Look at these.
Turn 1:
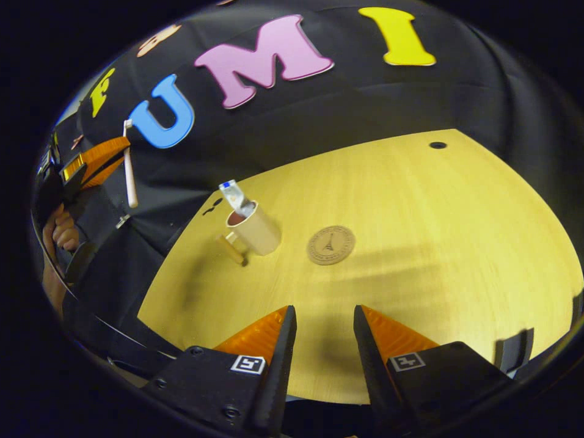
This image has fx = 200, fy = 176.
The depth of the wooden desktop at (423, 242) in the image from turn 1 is 247 millimeters.
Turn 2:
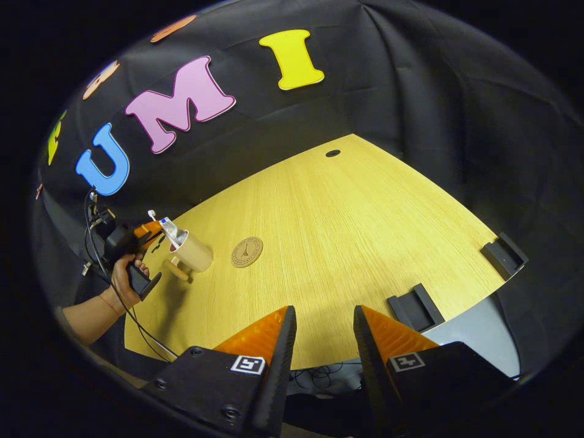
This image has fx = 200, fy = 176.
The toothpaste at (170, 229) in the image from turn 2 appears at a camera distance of 413 millimeters.
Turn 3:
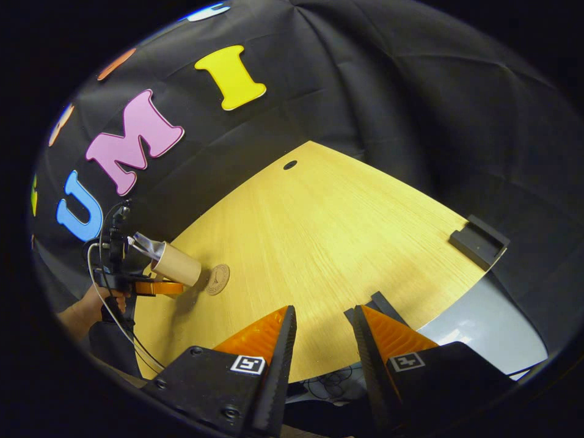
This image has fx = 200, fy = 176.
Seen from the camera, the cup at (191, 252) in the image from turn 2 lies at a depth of 439 millimeters.
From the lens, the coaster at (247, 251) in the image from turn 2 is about 446 millimeters away.
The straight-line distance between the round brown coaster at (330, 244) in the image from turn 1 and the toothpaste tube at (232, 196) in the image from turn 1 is 217 millimeters.
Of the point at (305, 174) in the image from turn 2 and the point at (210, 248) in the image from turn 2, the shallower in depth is the point at (210, 248) in the image from turn 2.
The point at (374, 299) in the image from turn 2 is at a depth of 228 millimeters.
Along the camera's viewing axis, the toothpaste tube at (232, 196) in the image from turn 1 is 374 millimeters out.
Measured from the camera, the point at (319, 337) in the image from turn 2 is 219 millimeters away.
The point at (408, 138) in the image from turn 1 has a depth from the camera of 539 millimeters.
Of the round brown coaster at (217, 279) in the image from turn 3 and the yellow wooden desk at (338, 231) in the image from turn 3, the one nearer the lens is the yellow wooden desk.
